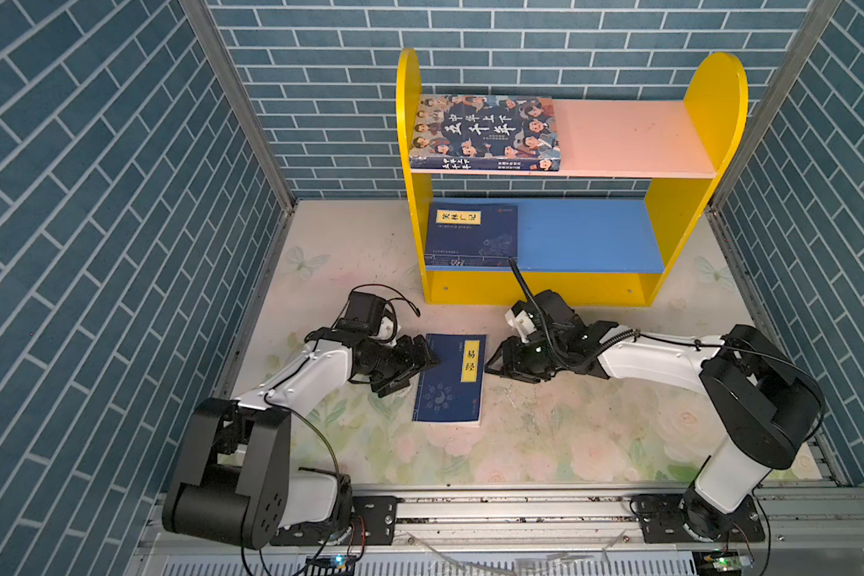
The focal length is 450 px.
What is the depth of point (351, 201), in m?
1.260
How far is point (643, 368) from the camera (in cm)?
59.7
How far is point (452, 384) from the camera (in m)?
0.896
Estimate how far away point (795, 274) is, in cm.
96.8
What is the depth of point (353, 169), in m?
1.215
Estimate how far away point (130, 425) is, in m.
0.715
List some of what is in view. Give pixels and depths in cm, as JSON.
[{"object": "colourful cartoon history book", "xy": [452, 132], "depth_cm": 73.5}]
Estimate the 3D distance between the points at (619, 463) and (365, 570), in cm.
45.8
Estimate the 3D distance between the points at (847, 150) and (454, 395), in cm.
86.6
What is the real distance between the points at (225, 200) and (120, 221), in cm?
30.9
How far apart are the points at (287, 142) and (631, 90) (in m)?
0.849
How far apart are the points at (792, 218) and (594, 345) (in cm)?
63.4
